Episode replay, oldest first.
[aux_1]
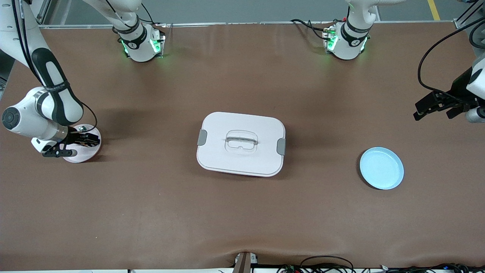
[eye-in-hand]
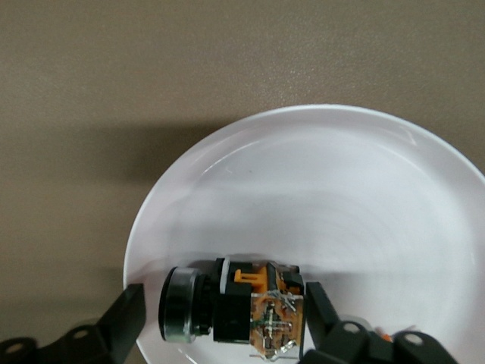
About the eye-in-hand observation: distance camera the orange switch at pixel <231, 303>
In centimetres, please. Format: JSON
{"answer_cm": 13.3}
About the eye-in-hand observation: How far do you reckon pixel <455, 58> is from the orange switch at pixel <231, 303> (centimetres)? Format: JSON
{"answer_cm": 15.0}
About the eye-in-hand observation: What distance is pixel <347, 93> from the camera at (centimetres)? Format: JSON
{"answer_cm": 13.8}
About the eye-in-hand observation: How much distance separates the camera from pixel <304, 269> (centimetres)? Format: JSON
{"answer_cm": 15.5}
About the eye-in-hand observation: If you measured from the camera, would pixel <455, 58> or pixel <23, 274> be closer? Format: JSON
{"answer": "pixel <455, 58>"}
